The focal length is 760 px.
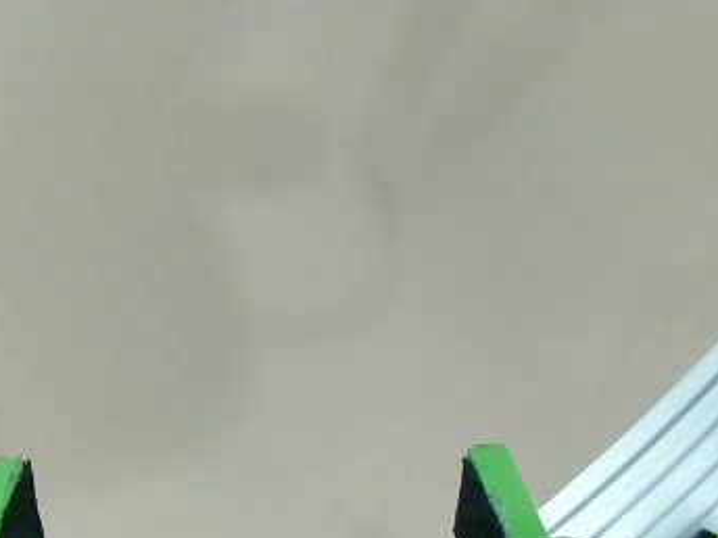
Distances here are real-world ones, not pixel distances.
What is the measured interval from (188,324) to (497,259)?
0.433 ft

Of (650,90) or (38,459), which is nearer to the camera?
(38,459)

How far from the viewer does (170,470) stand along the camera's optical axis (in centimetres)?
30.9

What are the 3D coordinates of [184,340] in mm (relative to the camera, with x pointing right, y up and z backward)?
(-71, -30, -303)

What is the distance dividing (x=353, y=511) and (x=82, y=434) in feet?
0.404

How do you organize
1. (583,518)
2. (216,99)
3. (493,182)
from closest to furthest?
1. (216,99)
2. (493,182)
3. (583,518)

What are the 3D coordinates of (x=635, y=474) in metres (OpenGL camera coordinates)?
(0.198, -0.143, -0.500)

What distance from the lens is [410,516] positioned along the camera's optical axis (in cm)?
32.9

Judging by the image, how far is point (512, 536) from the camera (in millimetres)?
123

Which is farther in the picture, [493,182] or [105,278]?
[493,182]

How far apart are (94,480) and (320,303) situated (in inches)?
4.91

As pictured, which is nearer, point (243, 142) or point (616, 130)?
point (243, 142)

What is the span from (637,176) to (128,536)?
0.277 metres

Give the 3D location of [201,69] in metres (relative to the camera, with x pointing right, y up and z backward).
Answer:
(-0.061, 0.080, -0.289)

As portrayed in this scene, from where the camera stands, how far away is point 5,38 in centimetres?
27.4

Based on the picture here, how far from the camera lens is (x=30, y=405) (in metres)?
0.296

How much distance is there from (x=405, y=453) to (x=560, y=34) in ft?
0.634

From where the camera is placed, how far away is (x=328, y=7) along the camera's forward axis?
0.294 metres

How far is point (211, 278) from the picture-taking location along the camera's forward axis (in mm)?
301

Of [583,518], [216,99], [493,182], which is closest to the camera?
[216,99]

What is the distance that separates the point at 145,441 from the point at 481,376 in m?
0.147

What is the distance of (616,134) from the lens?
0.321 metres

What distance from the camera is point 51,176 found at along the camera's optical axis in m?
0.285
